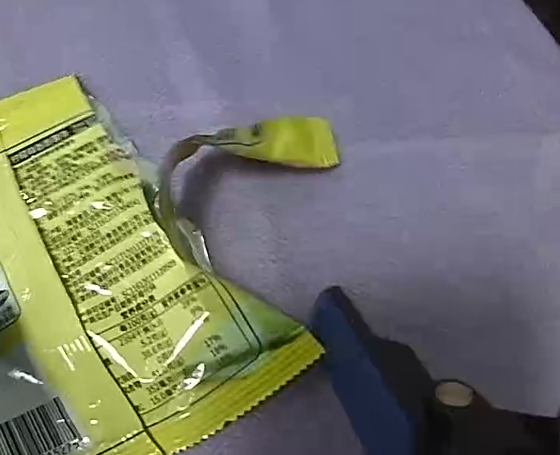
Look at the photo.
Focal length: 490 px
The z-distance from the camera to the torn yellow snack wrapper located at (x=74, y=293) is 10.6 cm.
Of pixel (x=503, y=65) and pixel (x=418, y=172), the one in front from the camera's view is pixel (x=418, y=172).
Pixel (x=202, y=185) and pixel (x=331, y=6) differ in depth, and the closer of them is pixel (x=202, y=185).
Straight-line distance, pixel (x=275, y=444) to the torn yellow snack wrapper located at (x=74, y=293): 6.0 cm.
